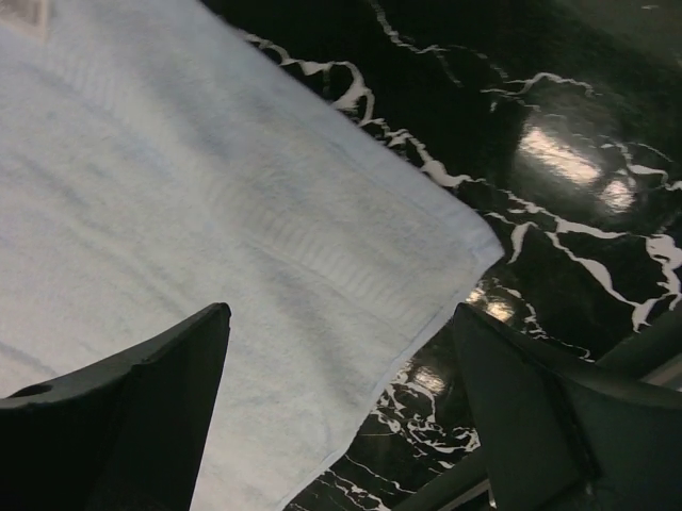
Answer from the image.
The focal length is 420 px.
### Poking the light blue towel at (178, 180) so it moves toward the image's vertical centre line: right or left side?
Left.

### Is the light blue towel at (178, 180) neither left of the centre nor in the exact middle of the photo?
No.

### If the small sewn label at (22, 21) were pushed sideways toward the image's nearest edge, would it go right or left?
Left.

